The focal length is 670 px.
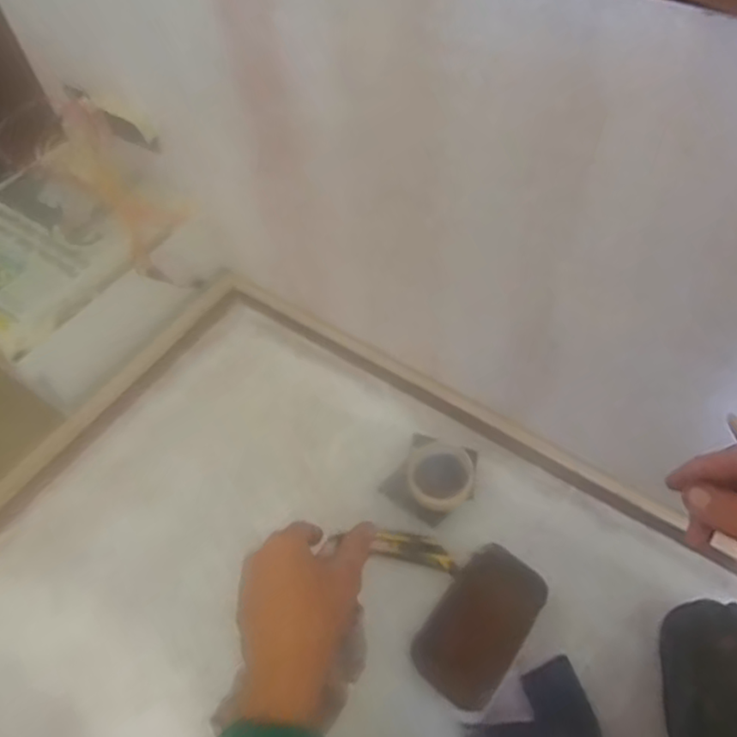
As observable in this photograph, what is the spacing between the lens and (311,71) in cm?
70.6

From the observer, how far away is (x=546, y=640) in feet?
2.922

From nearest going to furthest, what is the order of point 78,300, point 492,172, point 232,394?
point 492,172 → point 78,300 → point 232,394

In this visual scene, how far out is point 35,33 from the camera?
101.1 centimetres

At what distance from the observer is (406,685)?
0.873 meters

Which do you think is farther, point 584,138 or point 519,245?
point 519,245

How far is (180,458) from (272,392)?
0.164 meters

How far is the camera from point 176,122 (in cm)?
93.5

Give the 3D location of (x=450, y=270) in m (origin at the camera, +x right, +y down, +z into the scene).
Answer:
(0.102, -0.123, 0.815)

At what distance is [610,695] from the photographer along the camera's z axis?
856mm

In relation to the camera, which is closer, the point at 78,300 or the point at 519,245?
the point at 519,245

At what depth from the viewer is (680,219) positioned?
56.4cm

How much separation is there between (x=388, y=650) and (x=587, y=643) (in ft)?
0.813

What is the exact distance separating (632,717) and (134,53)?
3.403 ft

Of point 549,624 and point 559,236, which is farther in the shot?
point 549,624

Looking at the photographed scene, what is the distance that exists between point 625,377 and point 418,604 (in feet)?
1.365

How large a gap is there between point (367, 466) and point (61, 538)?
16.85 inches

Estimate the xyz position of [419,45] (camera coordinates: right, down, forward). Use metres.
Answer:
(0.048, -0.305, 0.593)

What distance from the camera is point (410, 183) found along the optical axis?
74.5 centimetres

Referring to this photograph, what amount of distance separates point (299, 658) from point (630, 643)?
0.614 m

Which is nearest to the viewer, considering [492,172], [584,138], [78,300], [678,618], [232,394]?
[584,138]

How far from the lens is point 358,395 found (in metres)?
1.078

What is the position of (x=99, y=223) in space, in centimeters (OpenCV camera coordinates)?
(-42.2, -23.5, 107.5)
